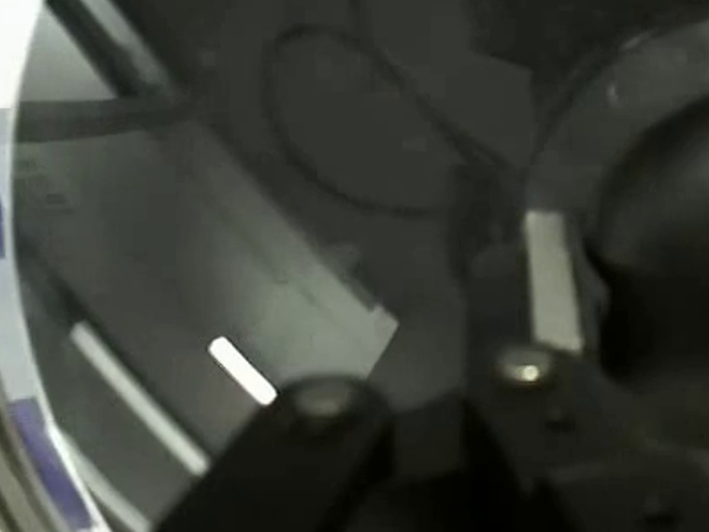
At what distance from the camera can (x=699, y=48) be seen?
16.7 centimetres

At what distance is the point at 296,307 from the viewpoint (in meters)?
0.214

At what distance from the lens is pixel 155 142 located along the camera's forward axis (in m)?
0.211

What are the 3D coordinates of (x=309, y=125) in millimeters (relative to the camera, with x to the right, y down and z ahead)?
(-7, -22, 207)

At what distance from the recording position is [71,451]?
0.224m

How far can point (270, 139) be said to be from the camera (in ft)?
0.683

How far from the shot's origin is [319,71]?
0.204m

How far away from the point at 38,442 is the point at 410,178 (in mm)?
76

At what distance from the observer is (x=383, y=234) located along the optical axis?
20.9cm

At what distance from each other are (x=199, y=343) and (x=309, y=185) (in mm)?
32

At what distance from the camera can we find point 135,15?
0.206m

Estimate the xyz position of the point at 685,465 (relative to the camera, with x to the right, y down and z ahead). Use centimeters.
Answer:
(2.7, 1.6, 10.4)

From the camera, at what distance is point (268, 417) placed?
12.1 cm

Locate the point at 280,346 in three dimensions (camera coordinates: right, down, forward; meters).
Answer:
(-0.011, 0.013, 0.215)

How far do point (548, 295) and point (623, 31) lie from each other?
0.224 feet

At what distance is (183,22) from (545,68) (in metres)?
0.057
